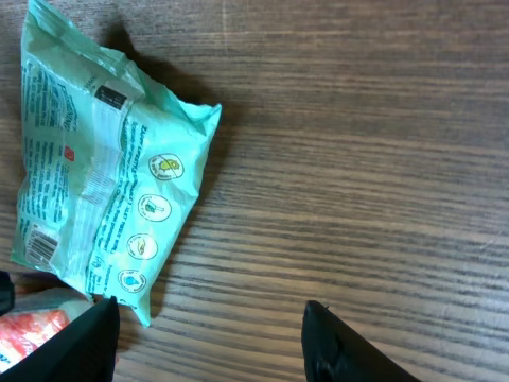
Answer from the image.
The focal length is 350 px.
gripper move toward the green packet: 1.2 inches to the left, 1.5 inches up, 1.7 inches forward
